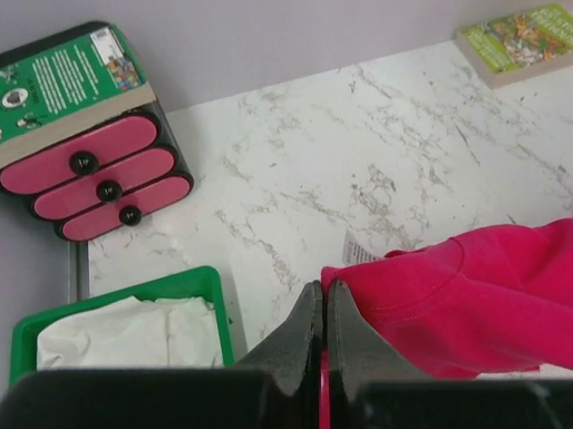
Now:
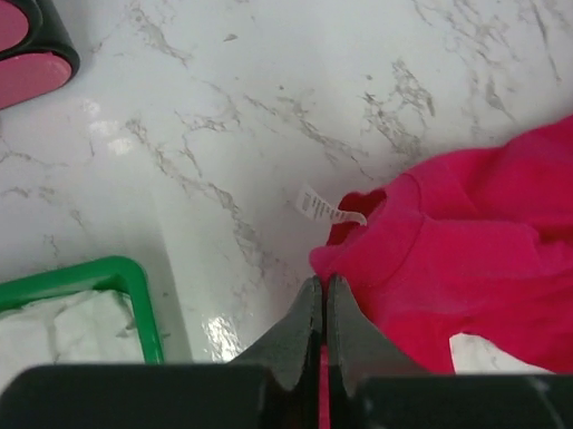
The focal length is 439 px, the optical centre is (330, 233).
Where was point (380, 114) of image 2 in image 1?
[361, 194]
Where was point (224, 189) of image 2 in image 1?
[268, 243]
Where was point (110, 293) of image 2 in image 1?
[200, 298]
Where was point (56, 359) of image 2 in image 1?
[168, 336]
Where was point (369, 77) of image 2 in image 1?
[353, 175]
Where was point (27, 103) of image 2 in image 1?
[165, 207]
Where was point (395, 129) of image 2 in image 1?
[371, 201]
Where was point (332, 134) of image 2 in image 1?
[332, 208]
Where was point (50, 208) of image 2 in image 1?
[172, 259]
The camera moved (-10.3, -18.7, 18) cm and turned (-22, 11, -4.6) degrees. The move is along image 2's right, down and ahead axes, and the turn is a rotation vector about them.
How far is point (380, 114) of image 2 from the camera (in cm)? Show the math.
Match in image 1: (361, 194)
Lens distortion: small
Without the rotation = (361, 194) rotated by (22, -11, 4.6) degrees = (285, 7)
Shift in y = 7 − 114 = -107 px
Pixels from centre = 7 − 233 = -226 px
Depth = (focal length × move down − pixels from centre × move ahead) / shift = (439 × (-18.7) − (-226) × 18) / (-107) = (-8209.3 − (-4068)) / (-107) = -4141.3 / (-107) = 38.7 cm
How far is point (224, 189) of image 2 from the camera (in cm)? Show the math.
Match in image 1: (268, 243)
Lens distortion: small
Without the rotation = (268, 243) rotated by (22, -11, 4.6) degrees = (176, 53)
Shift in y = 53 − 189 = -136 px
Pixels from centre = 53 − 233 = -180 px
Depth = (focal length × move down − pixels from centre × move ahead) / shift = (439 × (-18.7) − (-180) × 18) / (-136) = (-8209.3 − (-3240)) / (-136) = -4969.3 / (-136) = 36.5 cm
